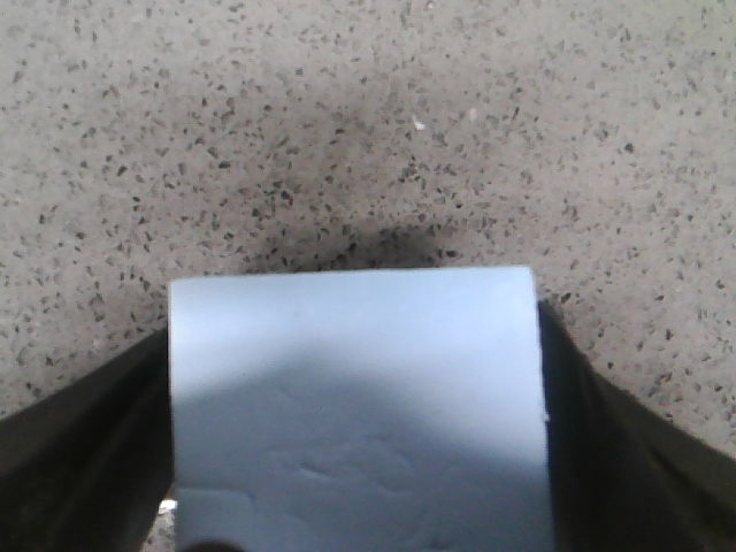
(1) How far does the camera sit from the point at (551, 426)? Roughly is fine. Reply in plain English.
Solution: Roughly 4 inches.
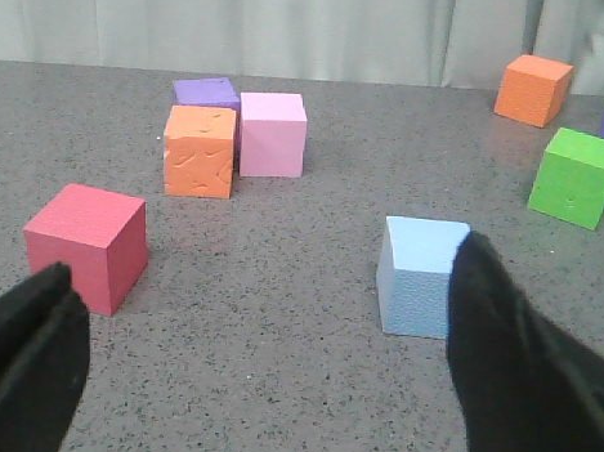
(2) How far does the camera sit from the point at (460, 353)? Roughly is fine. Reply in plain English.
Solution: Roughly 4 inches.
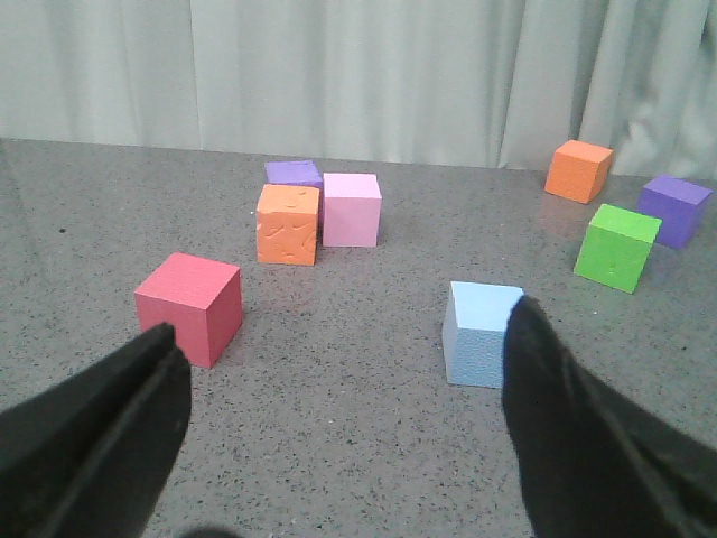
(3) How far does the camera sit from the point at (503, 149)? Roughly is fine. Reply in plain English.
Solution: Roughly 32 inches.
